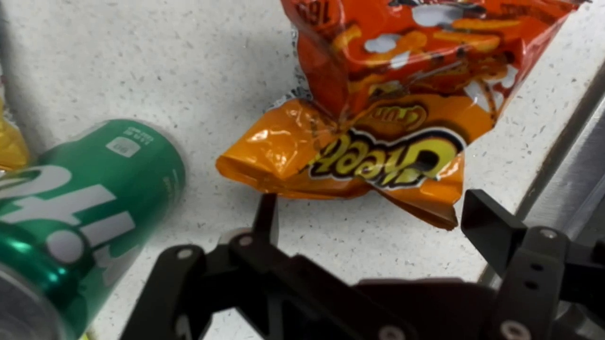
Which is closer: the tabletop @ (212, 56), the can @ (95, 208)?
The can.
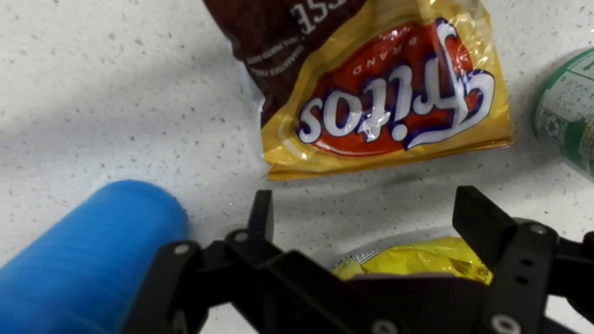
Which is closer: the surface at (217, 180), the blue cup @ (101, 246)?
The blue cup @ (101, 246).
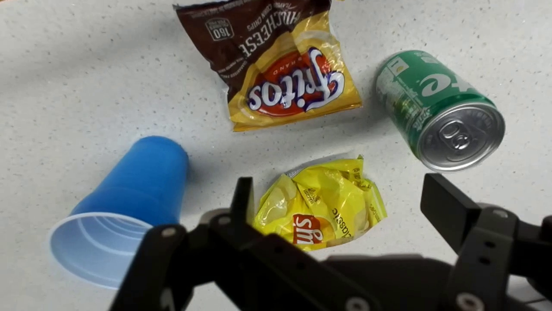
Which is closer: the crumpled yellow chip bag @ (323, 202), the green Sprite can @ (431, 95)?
The green Sprite can.
